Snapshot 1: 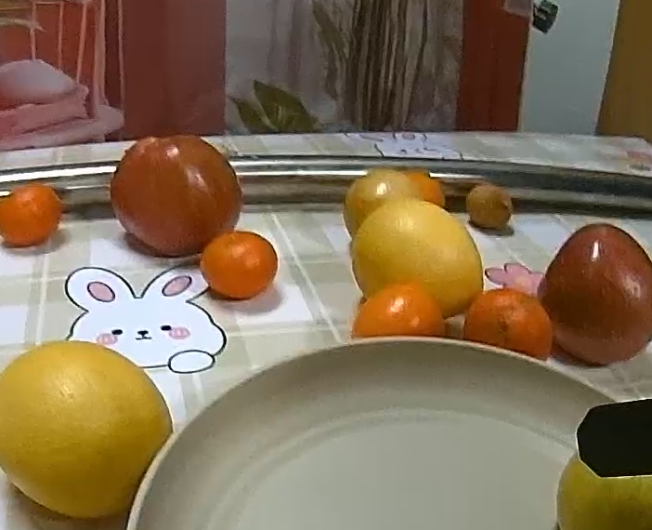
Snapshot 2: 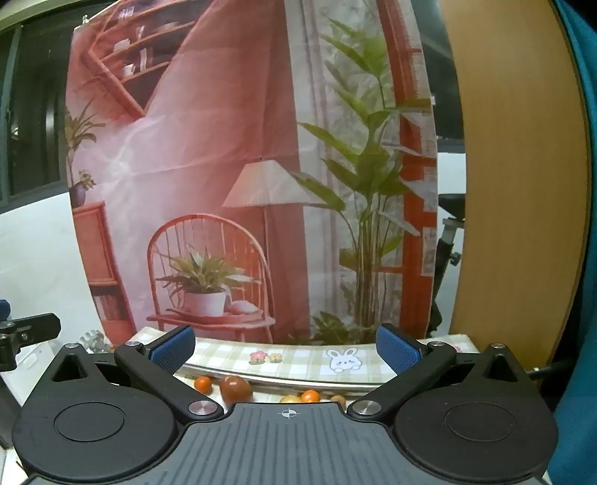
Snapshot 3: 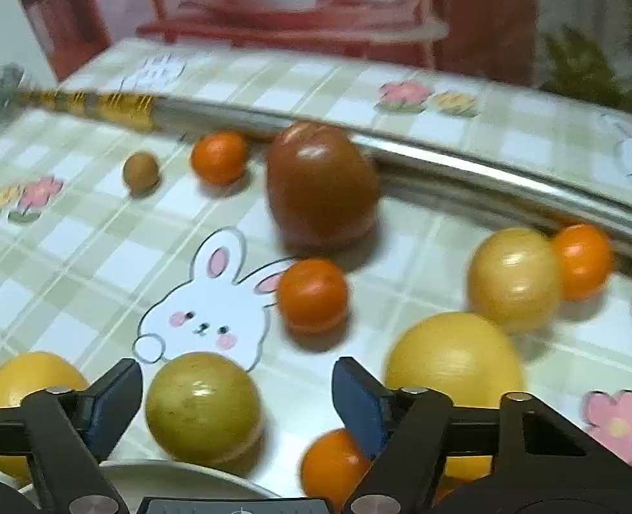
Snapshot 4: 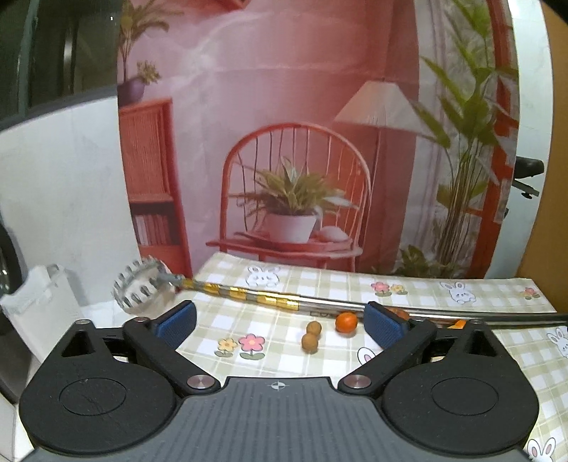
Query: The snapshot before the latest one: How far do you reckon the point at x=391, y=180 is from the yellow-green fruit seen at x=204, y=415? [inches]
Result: 6.9 inches
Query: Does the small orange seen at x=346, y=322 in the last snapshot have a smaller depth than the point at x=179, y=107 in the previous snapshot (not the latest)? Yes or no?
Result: No
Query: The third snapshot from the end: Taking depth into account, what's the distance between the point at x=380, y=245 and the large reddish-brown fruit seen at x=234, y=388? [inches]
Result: 20.6 inches
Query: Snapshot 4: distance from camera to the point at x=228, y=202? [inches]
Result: 28.2 inches
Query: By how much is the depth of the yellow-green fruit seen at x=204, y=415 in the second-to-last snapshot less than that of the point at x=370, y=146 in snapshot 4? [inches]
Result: 17.9 inches
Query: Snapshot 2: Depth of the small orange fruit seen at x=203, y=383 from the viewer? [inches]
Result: 19.7 inches
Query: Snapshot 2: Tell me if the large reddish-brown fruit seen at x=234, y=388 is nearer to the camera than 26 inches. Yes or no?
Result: Yes
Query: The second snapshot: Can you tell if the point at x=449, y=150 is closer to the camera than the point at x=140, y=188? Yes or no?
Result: No
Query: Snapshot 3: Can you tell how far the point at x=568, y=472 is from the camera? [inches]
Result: 2.5 inches
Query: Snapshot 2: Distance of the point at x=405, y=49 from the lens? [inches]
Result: 21.8 inches
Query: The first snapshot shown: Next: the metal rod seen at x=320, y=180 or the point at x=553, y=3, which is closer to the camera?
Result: The metal rod seen at x=320, y=180
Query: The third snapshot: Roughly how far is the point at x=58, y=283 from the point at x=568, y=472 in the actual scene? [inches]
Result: 11.2 inches
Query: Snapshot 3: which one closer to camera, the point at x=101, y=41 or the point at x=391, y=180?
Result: The point at x=391, y=180
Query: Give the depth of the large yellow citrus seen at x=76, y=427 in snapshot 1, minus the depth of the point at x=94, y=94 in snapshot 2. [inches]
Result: -18.7 inches
